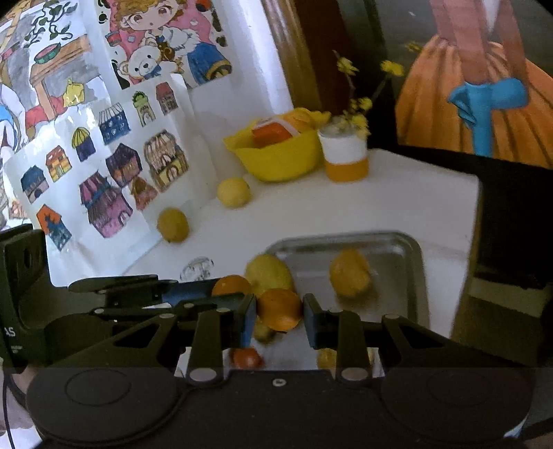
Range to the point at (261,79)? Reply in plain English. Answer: The distance between the lens and the point at (261,79) is 549 mm.
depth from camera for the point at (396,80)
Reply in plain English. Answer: The point at (396,80) has a depth from the camera of 557 mm.
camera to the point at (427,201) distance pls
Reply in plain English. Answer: From where the picture was taken, the point at (427,201) is about 355 mm away.
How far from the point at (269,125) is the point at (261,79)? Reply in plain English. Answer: The actual distance between the point at (261,79) and the point at (269,125) is close to 215 mm.
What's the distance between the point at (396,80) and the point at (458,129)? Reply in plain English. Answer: The point at (396,80) and the point at (458,129) sit about 222 mm from each other.
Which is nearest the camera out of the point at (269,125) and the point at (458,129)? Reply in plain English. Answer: Of the point at (269,125) and the point at (458,129), the shallower in depth is the point at (269,125).
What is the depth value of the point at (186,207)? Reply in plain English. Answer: The point at (186,207) is at a depth of 494 mm.
